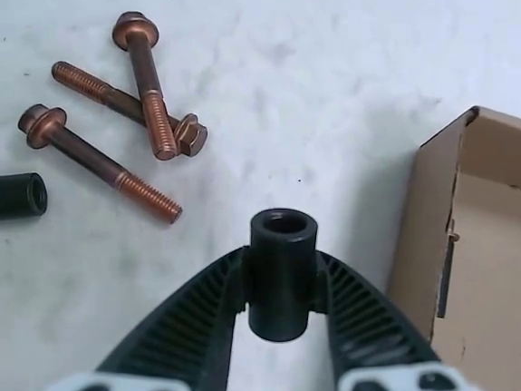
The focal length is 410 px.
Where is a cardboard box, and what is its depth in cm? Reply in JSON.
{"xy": [490, 234], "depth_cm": 21.2}
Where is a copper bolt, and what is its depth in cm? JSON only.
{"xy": [136, 34], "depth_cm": 19.2}
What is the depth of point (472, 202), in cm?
21.4
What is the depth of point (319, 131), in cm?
21.1
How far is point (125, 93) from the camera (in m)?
0.187
